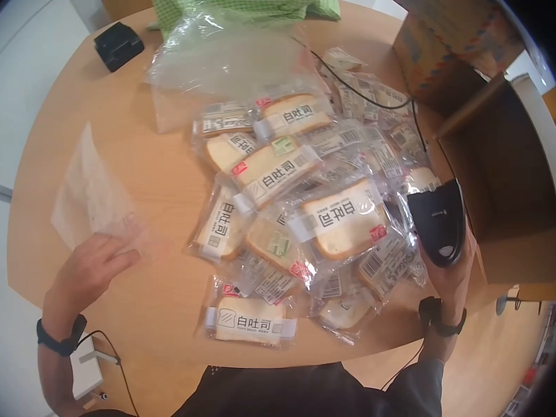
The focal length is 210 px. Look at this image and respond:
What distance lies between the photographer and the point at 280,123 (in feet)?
1.085

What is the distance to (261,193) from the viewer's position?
298mm

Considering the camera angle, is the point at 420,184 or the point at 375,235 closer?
the point at 375,235

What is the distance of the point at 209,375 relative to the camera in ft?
1.186

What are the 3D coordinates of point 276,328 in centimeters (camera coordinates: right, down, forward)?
(0.1, 18.1, 28.8)

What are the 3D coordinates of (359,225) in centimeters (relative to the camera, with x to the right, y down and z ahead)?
(10.3, 2.1, 25.5)

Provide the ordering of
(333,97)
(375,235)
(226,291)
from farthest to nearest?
(333,97)
(226,291)
(375,235)

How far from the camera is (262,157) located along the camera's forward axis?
316 millimetres

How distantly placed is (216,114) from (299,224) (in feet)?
0.832

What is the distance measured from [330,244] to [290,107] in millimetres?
232

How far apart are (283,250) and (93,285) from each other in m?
0.258

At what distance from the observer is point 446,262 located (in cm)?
18.5

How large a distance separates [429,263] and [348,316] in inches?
6.18

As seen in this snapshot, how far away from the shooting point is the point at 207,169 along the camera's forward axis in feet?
1.124

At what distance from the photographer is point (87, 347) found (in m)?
0.773

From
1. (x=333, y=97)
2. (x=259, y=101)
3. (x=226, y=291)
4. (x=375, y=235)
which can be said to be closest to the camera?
(x=375, y=235)

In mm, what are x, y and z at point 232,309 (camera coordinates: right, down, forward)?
(-65, 150, 289)

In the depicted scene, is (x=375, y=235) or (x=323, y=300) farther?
(x=323, y=300)

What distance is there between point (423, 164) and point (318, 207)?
25.3 centimetres

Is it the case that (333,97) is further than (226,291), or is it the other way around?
(333,97)

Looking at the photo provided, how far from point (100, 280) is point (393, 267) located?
413 mm

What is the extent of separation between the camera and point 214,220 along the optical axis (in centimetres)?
31.0

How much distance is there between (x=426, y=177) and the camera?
0.321 metres
